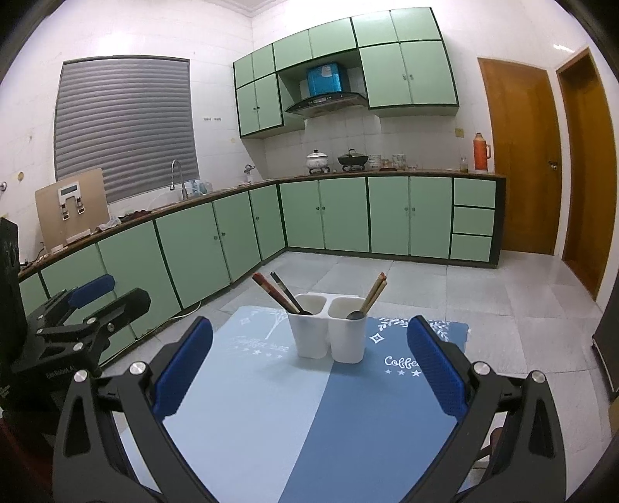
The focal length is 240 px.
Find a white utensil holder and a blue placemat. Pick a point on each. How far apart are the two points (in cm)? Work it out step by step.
White utensil holder: at (321, 331), depth ≈ 43.2 cm
Blue placemat: at (269, 425), depth ≈ 31.9 cm
Offset in the image plane ≈ 16.9 cm
Depth offset = 43.2 - 31.9 = 11.3 cm
Total distance = √(offset in the image plane² + depth offset²) = √(16.9² + 11.3²) = 20.3 cm
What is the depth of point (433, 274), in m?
1.722
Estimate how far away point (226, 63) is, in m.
2.062
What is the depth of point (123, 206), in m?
1.480
